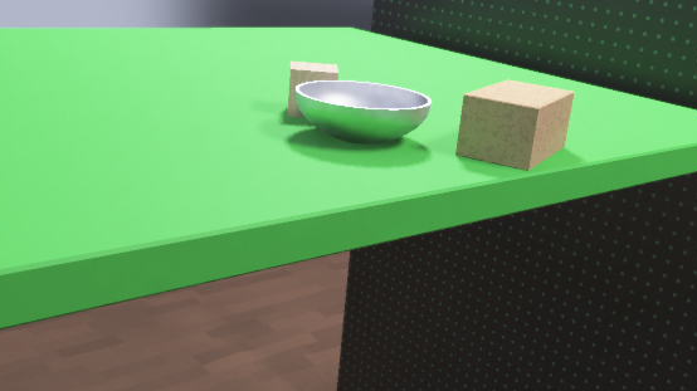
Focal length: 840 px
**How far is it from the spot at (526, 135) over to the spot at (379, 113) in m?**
around 0.109 m

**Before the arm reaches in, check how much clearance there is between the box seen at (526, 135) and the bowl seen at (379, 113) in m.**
around 0.026 m

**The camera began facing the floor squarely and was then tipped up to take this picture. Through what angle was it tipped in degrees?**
around 72°

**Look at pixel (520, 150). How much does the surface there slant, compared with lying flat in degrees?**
around 90°

